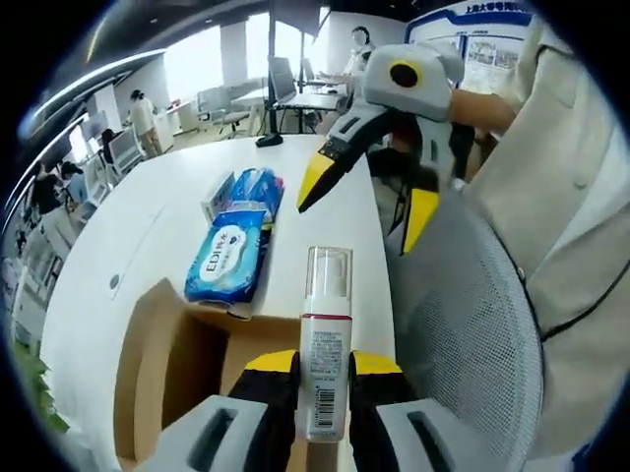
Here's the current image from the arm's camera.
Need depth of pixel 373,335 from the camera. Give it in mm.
272 mm.
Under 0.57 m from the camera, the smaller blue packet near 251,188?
Yes.
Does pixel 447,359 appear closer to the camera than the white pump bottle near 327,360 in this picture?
No.
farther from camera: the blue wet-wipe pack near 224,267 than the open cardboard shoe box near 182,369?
Yes.
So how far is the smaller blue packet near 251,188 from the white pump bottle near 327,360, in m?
0.357 m.
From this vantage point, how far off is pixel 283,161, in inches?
21.9 in.
